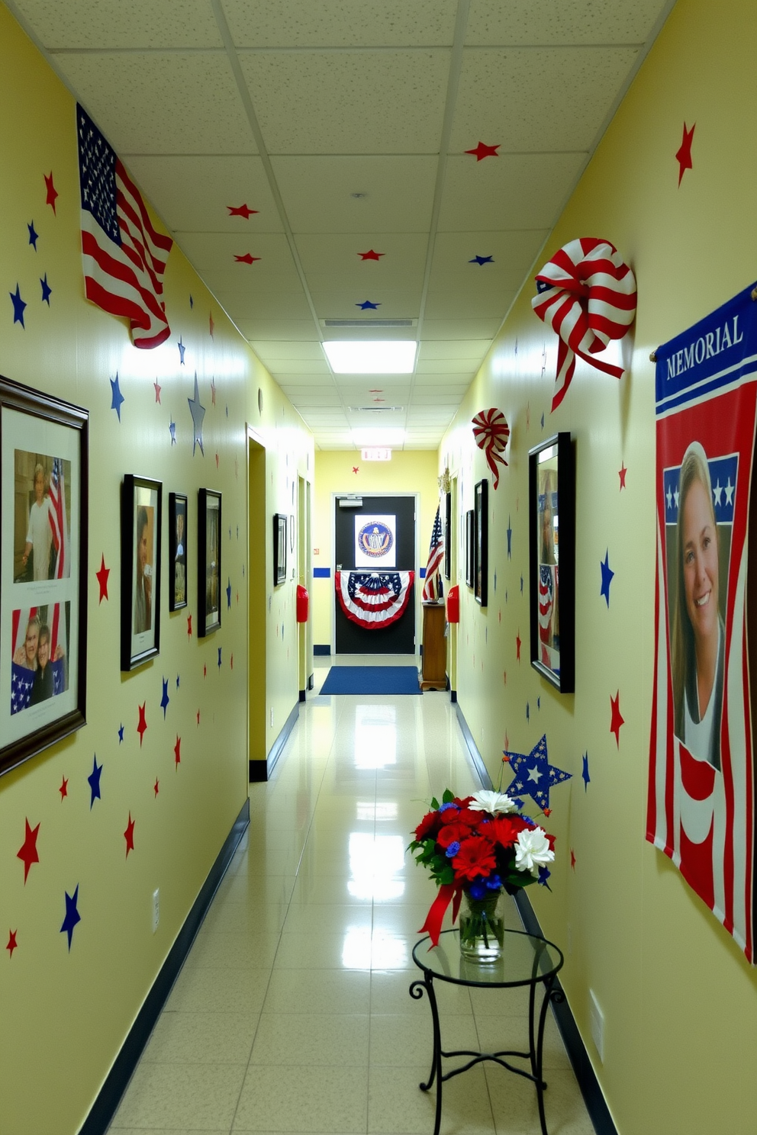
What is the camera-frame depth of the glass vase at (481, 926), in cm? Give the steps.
Edge pixels: (488, 891), (491, 962)
Physical size across the line of sight ~ 20.7 cm
Size in pixels = sqrt((491 - 488)**2 + (962 - 891)**2) = 71 px
Focal length ~ 860 px
Distance = focal length * physical size / size in pixels = 860 * 20.7 / 71 = 250.7 cm
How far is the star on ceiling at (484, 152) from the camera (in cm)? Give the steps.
Edge pixels: (465, 153), (499, 144)
Physical size across the line of sight ~ 11.3 cm
Size in pixels = sqrt((499 - 465)**2 + (153 - 144)**2) = 35 px
Distance = focal length * physical size / size in pixels = 860 * 11.3 / 35 = 277.7 cm
